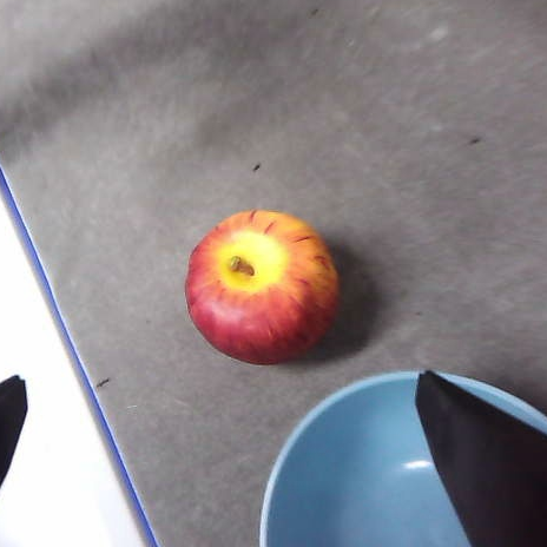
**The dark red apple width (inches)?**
2.8 inches

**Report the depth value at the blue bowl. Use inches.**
9.2 inches

